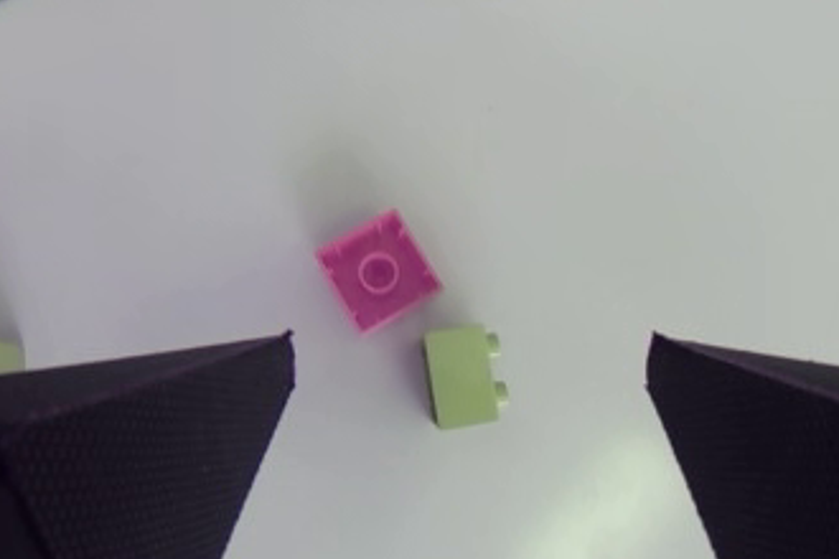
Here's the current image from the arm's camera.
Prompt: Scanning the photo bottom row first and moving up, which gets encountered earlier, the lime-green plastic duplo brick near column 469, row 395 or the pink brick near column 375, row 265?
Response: The lime-green plastic duplo brick

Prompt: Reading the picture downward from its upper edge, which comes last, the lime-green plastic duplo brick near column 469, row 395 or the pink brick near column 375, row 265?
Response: The lime-green plastic duplo brick

